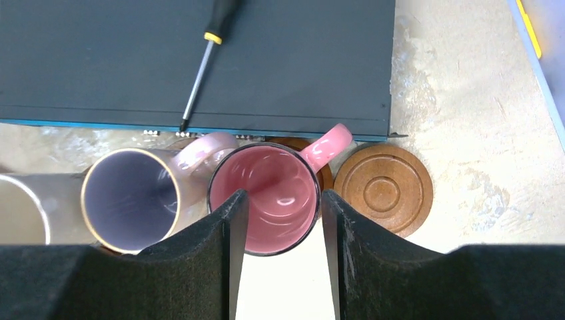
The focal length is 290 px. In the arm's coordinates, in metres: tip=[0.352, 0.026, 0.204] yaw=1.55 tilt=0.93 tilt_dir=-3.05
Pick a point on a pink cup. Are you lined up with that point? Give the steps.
Pink cup: at (291, 187)
Going straight down, the gripper lands at: (310, 181)
Error right in the image ≈ -0.020 m
Error up in the image ≈ -0.006 m
Image right, in the arm's axes = (cos(yaw), sin(yaw)) = (cos(1.55), sin(1.55)) = (0.021, 1.000)
Image up, in the arm's axes = (-sin(yaw), cos(yaw)) = (-1.000, 0.021)
Move = error right · image right + error up · image up = -0.020 · (0.021, 1.000) + (-0.006) · (-1.000, 0.021) = (0.006, -0.020) m
New position = tip + move = (0.352, 0.026) + (0.006, -0.020) = (0.358, 0.006) m
Length of the move = √(0.006² + (-0.020)²) = 0.021 m
Lined up (within 0.02 m)? 0.021 ≥ 0.02, so no
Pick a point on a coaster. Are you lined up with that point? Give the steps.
Coaster: at (383, 180)
Going straight down, the gripper lands at: (310, 181)
Error right in the image ≈ 0.083 m
Error up in the image ≈ 0.002 m
Image right, in the arm's axes = (cos(yaw), sin(yaw)) = (cos(1.55), sin(1.55)) = (0.021, 1.000)
Image up, in the arm's axes = (-sin(yaw), cos(yaw)) = (-1.000, 0.021)
Move = error right · image right + error up · image up = 0.083 · (0.021, 1.000) + 0.002 · (-1.000, 0.021) = (0.000, 0.083) m
New position = tip + move = (0.352, 0.026) + (0.000, 0.083) = (0.352, 0.109) m
Length of the move = √(0.000² + 0.083²) = 0.083 m
Lined up (within 0.02 m)? 0.083 ≥ 0.02, so no
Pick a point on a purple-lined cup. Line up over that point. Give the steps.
Purple-lined cup: at (146, 183)
Going straight down, the gripper lands at: (310, 181)
Error right in the image ≈ -0.166 m
Error up in the image ≈ -0.001 m
Image right, in the arm's axes = (cos(yaw), sin(yaw)) = (cos(1.55), sin(1.55)) = (0.021, 1.000)
Image up, in the arm's axes = (-sin(yaw), cos(yaw)) = (-1.000, 0.021)
Move = error right · image right + error up · image up = -0.166 · (0.021, 1.000) + (-0.001) · (-1.000, 0.021) = (-0.002, -0.166) m
New position = tip + move = (0.352, 0.026) + (-0.002, -0.166) = (0.350, -0.140) m
Length of the move = √((-0.002)² + (-0.166)²) = 0.166 m
Lined up already (within 0.02 m)? 0.166 ≥ 0.02, so no
